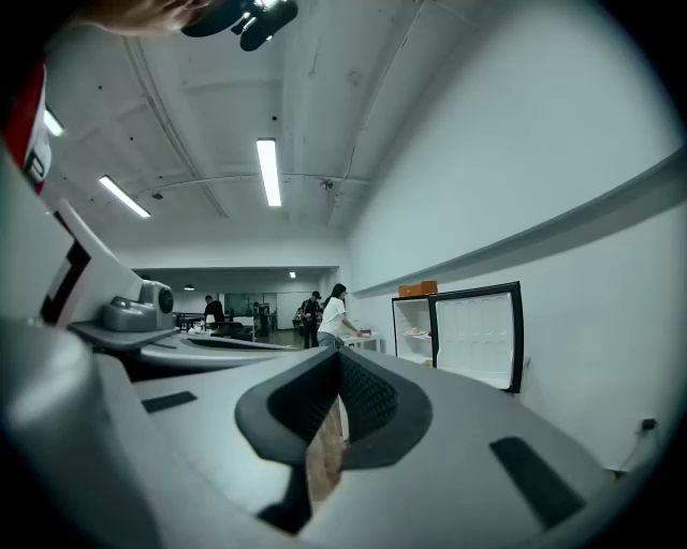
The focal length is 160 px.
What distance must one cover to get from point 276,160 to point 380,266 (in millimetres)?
1905

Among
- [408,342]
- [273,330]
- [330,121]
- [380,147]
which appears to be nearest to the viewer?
[408,342]

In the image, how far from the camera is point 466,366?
0.552 m

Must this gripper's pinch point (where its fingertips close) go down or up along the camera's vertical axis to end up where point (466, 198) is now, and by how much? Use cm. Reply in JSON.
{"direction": "up", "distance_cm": 54.9}

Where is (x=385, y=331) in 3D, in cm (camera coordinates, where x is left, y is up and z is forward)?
(-65.5, -93.9, 230.6)

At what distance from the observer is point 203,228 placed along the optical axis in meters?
2.950

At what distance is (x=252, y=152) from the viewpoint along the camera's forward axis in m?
1.822

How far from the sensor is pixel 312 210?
3.302 meters

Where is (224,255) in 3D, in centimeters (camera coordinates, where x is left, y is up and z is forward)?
(253.5, 30.2, 304.2)

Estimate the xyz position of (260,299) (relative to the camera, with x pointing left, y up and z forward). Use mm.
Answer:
(2556, -935, 4681)

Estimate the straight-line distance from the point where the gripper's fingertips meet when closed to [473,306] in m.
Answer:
0.747

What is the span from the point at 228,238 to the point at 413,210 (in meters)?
3.608

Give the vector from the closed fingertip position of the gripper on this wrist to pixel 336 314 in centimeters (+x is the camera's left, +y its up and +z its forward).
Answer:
(7.8, -59.2, 215.6)

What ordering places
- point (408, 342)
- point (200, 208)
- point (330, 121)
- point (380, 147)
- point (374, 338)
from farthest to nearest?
point (200, 208)
point (374, 338)
point (380, 147)
point (330, 121)
point (408, 342)

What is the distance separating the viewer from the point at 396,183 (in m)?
1.756

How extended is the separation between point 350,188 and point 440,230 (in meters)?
1.858

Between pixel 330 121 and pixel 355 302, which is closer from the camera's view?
pixel 330 121

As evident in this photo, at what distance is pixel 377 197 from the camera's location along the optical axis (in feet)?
7.367

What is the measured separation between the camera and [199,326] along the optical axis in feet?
7.799

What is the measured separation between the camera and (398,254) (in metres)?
1.804

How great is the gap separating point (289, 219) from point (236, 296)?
3074 mm

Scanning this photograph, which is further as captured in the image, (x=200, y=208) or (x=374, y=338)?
(x=200, y=208)

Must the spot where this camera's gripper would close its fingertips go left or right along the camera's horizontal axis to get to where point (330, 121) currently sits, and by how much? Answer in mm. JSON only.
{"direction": "left", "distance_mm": 141}

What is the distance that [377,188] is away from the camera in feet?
7.291

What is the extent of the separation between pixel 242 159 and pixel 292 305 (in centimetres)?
391.6

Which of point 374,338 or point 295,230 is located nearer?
point 374,338

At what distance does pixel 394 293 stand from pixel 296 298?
342.9cm
